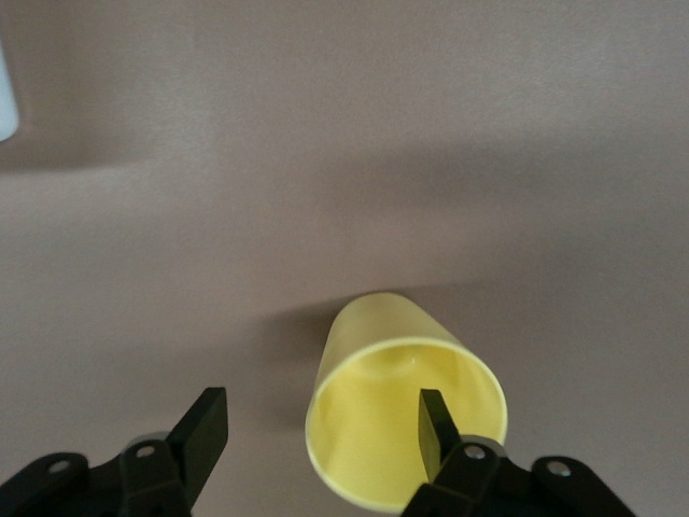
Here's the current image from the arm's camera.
(1) How far off are the gripper fingertips from the cup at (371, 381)? Use millimeters. Roughly is fine.
Solution: roughly 73 millimeters
